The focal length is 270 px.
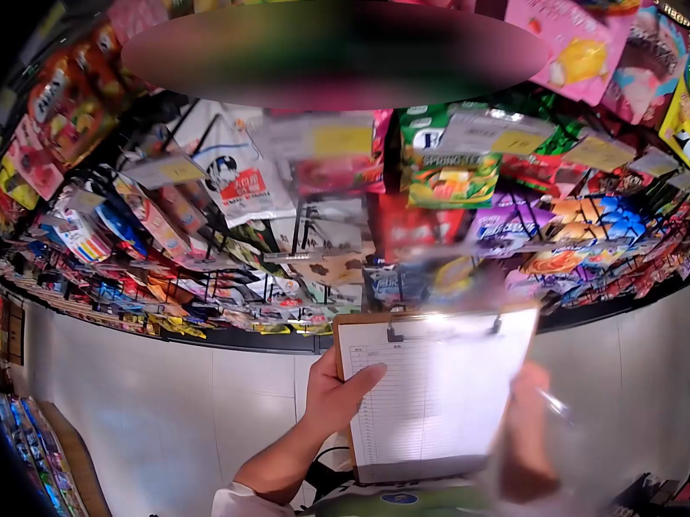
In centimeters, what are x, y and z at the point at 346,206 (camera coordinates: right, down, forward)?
(0.2, -8.9, 45.3)

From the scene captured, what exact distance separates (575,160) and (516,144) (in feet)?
0.245

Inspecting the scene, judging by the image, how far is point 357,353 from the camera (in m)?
0.263

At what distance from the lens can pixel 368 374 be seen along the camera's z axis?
25.5 cm

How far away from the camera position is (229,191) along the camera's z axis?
0.320 metres

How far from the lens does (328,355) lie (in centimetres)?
27.3

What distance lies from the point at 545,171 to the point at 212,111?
1.359ft

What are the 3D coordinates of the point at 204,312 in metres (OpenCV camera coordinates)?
(-0.660, 0.247, 1.103)

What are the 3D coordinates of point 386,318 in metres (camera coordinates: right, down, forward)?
(0.040, 0.058, 0.251)

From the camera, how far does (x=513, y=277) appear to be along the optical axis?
612 mm

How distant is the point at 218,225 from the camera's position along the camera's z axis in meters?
0.490

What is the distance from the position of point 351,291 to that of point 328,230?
0.892 ft

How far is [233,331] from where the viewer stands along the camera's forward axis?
139.9 centimetres

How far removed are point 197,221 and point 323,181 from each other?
0.218 meters

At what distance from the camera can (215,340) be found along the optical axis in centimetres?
147.2

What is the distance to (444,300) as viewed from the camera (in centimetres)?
89.9
